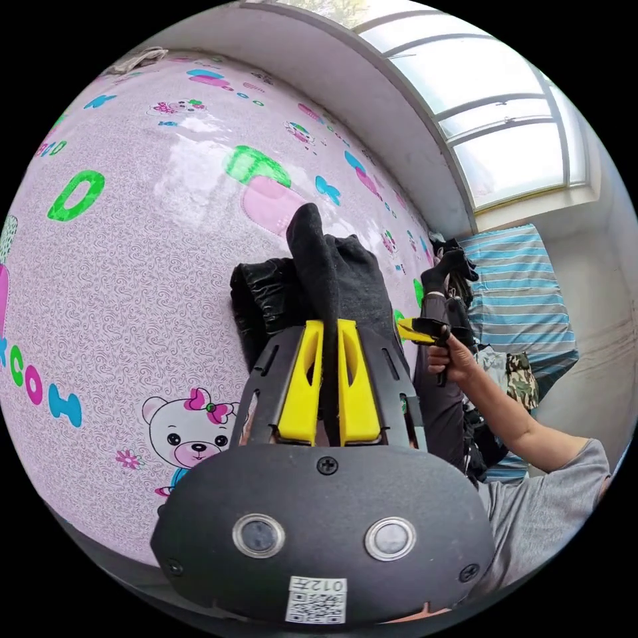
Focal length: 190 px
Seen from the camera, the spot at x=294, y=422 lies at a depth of 2.5 inches.
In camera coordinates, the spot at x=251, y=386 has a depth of 3.0 inches.
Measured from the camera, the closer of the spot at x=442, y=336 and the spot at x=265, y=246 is the spot at x=265, y=246.
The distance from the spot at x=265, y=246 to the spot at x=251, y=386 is 7.0 inches.
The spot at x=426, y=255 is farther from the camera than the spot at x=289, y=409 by 30.1 inches.
